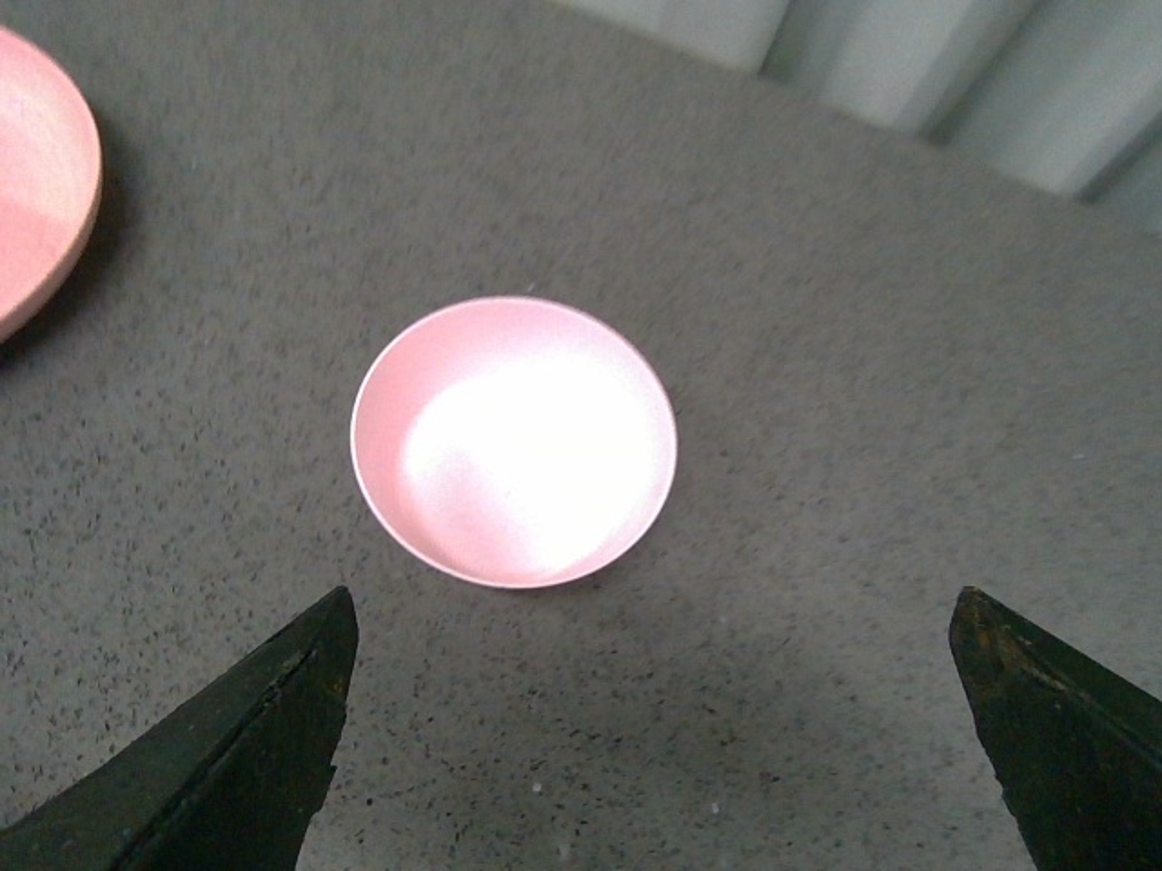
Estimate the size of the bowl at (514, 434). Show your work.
Actual size ≈ 12.1 cm
Edge pixels: (351, 441), (676, 441)
Size in the image = 676 − 351 = 325 px
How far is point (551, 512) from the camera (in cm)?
30.3
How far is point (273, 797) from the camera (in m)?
0.078
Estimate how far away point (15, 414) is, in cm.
28.7
